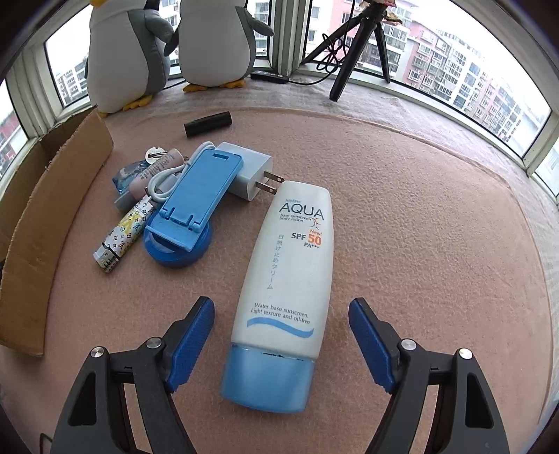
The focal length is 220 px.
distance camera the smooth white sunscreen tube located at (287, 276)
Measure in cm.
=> Somewhere near 10.6 centimetres.
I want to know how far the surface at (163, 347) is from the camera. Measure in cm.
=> Around 6.7 centimetres.
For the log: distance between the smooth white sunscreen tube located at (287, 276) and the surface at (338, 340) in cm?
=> About 5.4 centimetres apart.
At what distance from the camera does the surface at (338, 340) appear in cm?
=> 11.7 centimetres.
